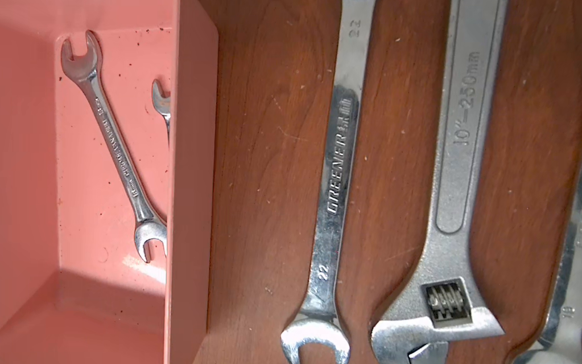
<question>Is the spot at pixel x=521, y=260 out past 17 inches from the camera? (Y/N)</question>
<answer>N.</answer>
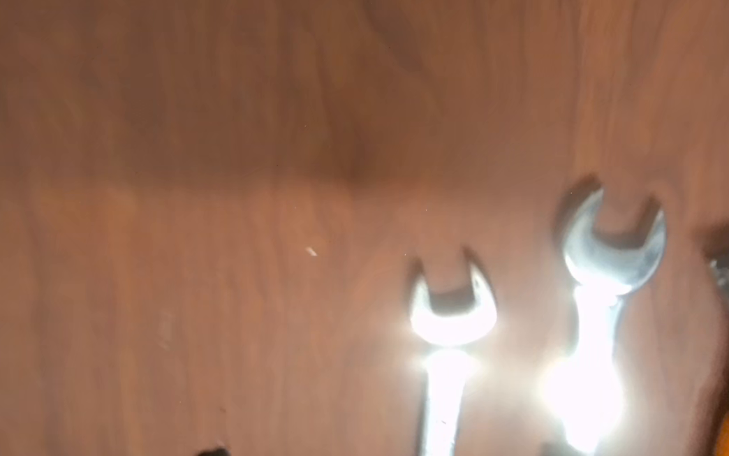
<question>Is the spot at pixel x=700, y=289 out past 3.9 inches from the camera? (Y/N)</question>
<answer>Y.</answer>
